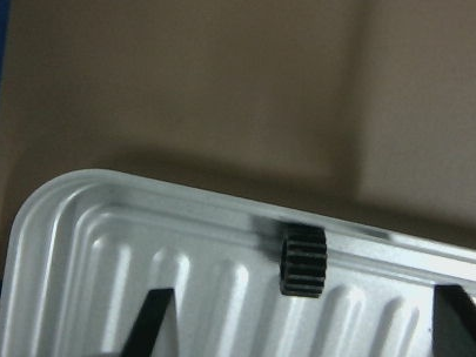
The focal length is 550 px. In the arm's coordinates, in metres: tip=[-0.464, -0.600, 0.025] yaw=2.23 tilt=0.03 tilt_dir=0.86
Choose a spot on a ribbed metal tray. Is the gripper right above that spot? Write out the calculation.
Ribbed metal tray: pixel (101, 236)
Spot straight below the gripper: (300, 300)
Gap right in the image: about -0.065 m
Gap up in the image: about 0.015 m
Image right, in the arm's axes = (cos(yaw), sin(yaw)) = (cos(2.23), sin(2.23)) = (-0.612, 0.790)
Image up, in the arm's axes = (-sin(yaw), cos(yaw)) = (-0.790, -0.612)
Move = gap right * image right + gap up * image up = -0.065 * (-0.612, 0.790) + 0.015 * (-0.790, -0.612) = (0.028, -0.061) m
Goal = tip + move = (-0.464, -0.600) + (0.028, -0.061) = (-0.436, -0.661) m
Length of the move = sqrt(0.028^2 + (-0.061)^2) = 0.067 m
Lined up (within 0.02 m)? 0.067 >= 0.02, so no
